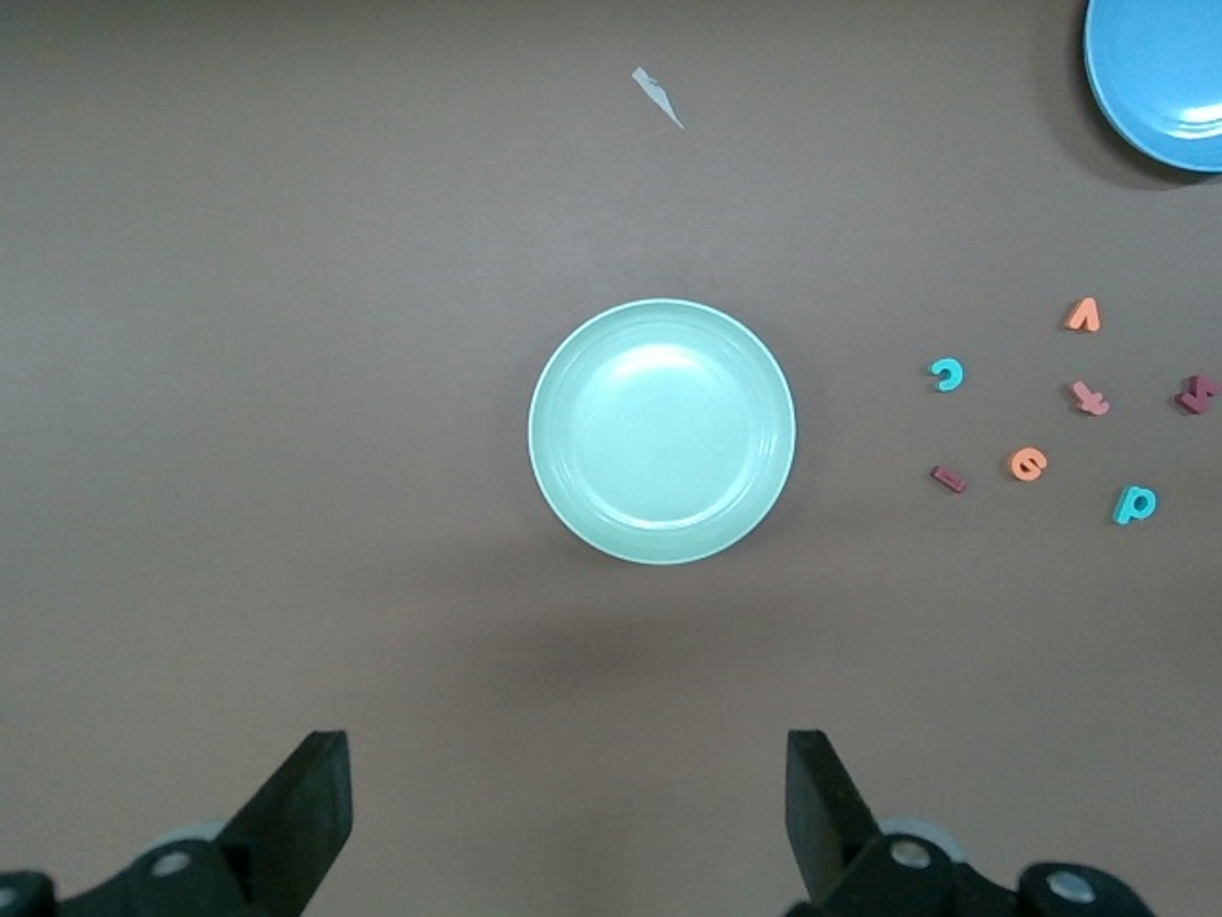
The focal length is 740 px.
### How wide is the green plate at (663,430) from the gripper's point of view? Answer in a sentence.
The estimated width of the green plate at (663,430) is 197 mm.

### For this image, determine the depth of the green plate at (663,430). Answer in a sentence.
The green plate at (663,430) sits 566 mm from the camera.

